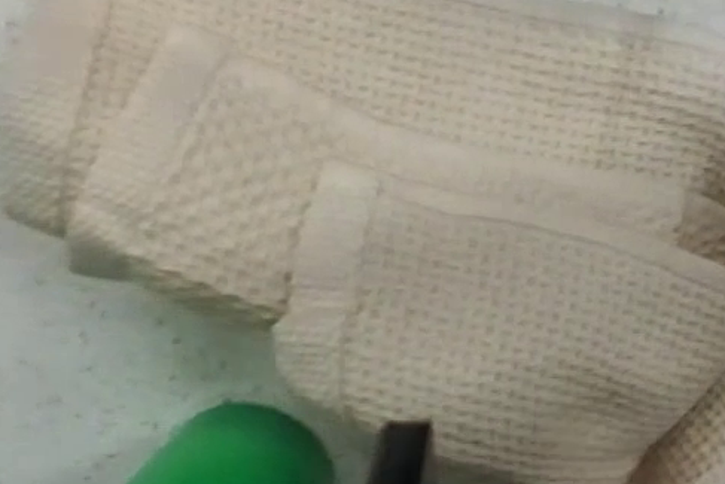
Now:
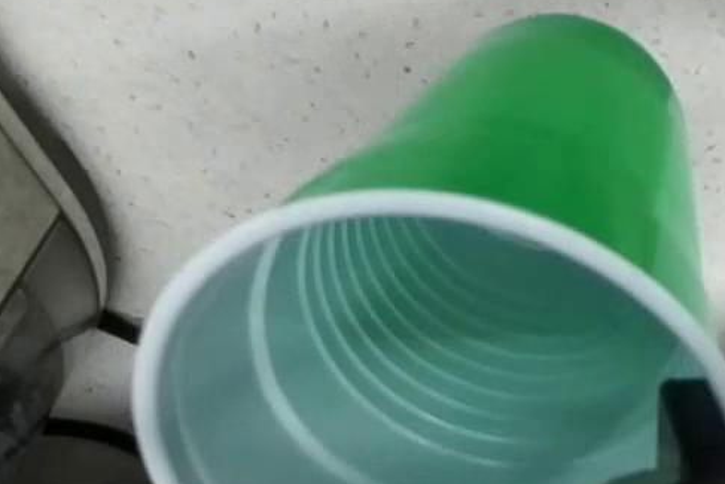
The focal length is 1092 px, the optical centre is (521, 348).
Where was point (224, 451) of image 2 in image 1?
out of view
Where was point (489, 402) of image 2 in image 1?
out of view
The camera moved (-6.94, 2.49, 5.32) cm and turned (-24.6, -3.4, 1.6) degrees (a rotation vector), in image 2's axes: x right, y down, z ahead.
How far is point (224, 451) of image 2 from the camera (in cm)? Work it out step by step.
Match in image 1: out of view, so can't triangulate
Depth by eye ~ 17.2 cm
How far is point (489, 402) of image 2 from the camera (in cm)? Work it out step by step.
Match in image 1: out of view, so can't triangulate
Depth by eye ~ 21.1 cm
